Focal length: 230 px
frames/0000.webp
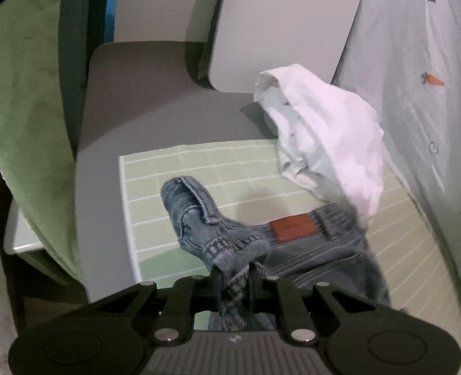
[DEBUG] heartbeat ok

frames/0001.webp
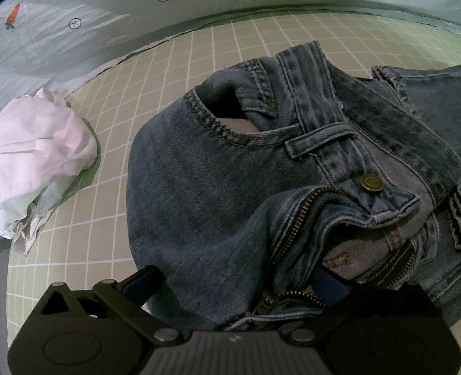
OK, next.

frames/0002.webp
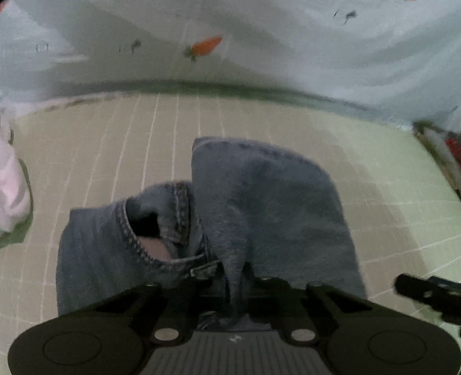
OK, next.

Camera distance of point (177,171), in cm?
29.9 cm
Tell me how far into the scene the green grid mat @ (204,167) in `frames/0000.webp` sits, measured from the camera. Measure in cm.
36.0 cm
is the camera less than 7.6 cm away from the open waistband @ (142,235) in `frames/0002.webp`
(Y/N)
N
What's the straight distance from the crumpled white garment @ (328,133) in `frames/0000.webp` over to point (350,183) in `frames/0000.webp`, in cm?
9.4 cm
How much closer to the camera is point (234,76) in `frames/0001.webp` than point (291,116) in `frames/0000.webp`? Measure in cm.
26.3 cm
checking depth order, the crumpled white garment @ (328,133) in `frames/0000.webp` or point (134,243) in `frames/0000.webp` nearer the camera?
Point (134,243) in `frames/0000.webp`
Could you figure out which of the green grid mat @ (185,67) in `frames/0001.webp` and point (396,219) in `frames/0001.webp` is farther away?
The green grid mat @ (185,67) in `frames/0001.webp`
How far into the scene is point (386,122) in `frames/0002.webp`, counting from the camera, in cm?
52.9 cm
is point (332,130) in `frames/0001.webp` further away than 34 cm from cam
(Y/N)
N
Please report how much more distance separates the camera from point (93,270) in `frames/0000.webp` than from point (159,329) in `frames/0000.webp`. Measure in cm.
16.9 cm
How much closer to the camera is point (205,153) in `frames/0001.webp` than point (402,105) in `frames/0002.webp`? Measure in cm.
33.2 cm
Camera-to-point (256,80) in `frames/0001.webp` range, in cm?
14.6 cm
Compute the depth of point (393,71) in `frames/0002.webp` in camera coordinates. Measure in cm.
39.1 cm
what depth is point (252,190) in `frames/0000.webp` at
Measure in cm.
35.3 cm
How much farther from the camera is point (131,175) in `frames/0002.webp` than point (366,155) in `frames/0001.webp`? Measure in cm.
15.5 cm
